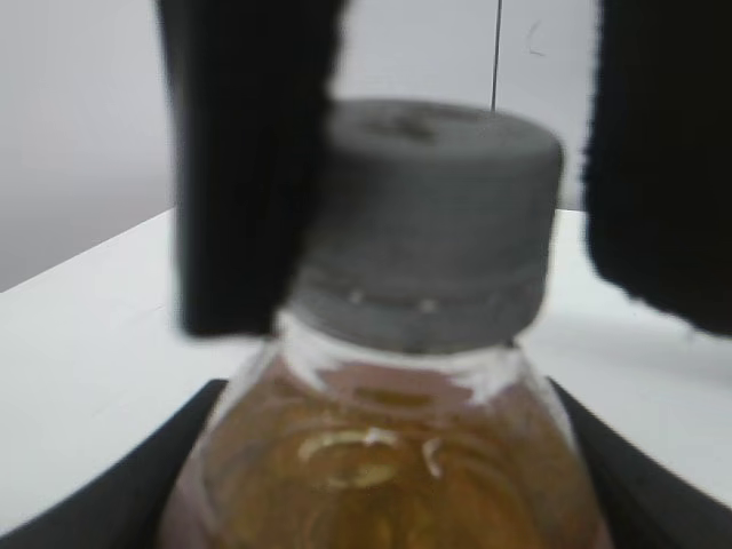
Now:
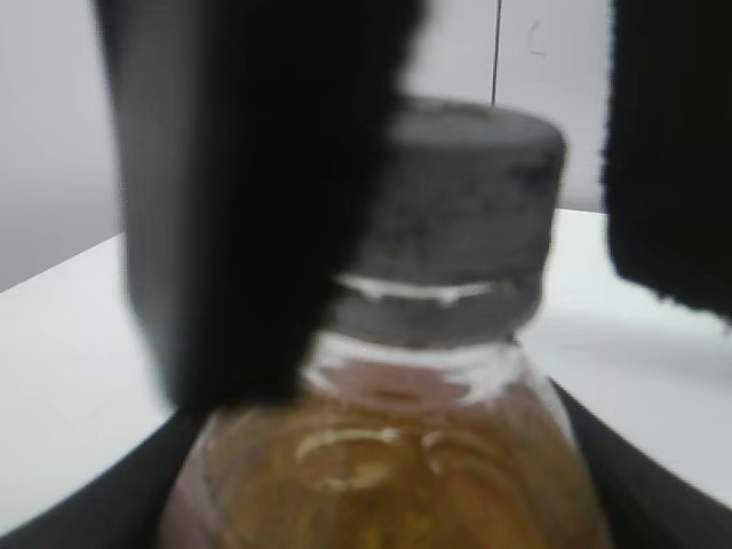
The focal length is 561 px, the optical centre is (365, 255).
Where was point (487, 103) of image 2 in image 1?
[487, 106]
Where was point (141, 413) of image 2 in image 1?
[140, 414]
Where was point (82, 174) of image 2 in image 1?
[83, 174]
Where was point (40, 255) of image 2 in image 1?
[41, 255]
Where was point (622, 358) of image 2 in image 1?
[621, 360]
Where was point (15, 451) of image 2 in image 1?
[15, 451]
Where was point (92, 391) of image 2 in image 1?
[92, 392]
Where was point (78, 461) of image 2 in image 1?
[78, 462]
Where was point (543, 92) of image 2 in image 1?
[543, 92]
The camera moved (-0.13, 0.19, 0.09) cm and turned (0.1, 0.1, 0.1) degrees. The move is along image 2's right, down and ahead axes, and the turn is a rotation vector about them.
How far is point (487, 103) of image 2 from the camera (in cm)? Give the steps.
In image 1: (487, 106)
Lens distortion: small
Without the rotation = (487, 106) rotated by (-0.1, -0.1, -0.1) degrees = (486, 107)
Disparity in y = 107 − 103 = 4 px, too small to triangulate
Estimated depth ≈ 60.6 cm
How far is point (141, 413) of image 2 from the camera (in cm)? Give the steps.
In image 1: (140, 414)
Lens distortion: small
Without the rotation = (140, 414) rotated by (-0.1, -0.1, -0.1) degrees = (139, 416)
Disparity in y = 416 − 413 = 3 px, too small to triangulate
Estimated depth ≈ 32.3 cm
